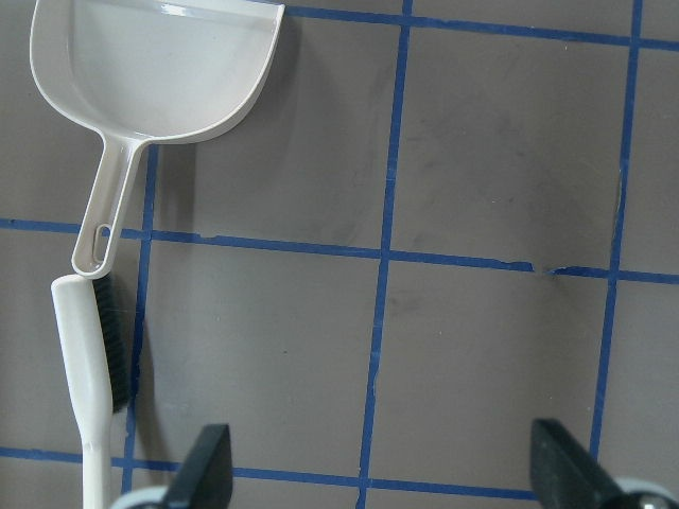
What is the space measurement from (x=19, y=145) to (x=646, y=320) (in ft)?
2.203

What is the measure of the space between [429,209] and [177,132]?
0.882ft

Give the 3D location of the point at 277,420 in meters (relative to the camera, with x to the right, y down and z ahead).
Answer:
(-0.071, 0.176, 0.509)

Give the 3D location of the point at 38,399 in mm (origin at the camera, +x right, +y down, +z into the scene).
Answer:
(-318, 154, 506)

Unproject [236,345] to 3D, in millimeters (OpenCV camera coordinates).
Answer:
(-113, 97, 506)

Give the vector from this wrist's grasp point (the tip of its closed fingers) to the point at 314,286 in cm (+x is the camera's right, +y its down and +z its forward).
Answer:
(-4.3, -2.3, 34.6)

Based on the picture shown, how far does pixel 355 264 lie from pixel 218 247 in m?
0.143

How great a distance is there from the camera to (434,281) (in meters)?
0.506

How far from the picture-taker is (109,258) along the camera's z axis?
0.431 meters

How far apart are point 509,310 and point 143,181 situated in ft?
1.308

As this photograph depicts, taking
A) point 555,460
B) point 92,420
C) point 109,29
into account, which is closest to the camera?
point 555,460

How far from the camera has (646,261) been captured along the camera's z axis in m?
0.508

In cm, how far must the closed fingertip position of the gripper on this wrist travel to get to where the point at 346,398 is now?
36.1

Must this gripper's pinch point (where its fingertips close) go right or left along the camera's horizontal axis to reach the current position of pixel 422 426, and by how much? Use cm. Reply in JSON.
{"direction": "right", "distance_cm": 6.9}

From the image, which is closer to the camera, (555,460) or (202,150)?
(555,460)

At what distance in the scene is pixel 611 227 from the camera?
0.507m

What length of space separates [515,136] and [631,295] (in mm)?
206

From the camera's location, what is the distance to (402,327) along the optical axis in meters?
0.507

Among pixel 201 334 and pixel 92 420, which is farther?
pixel 201 334

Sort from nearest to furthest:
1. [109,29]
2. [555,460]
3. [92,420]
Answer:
1. [555,460]
2. [92,420]
3. [109,29]

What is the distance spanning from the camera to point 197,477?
0.374ft

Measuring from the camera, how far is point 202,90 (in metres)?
0.499

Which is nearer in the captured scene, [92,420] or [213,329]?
[92,420]

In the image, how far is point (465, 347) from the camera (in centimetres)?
50.8

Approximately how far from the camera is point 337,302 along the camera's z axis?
19.92 inches

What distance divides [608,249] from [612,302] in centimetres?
5.5

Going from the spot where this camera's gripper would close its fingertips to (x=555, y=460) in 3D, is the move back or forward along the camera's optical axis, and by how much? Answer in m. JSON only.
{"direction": "back", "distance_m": 0.031}
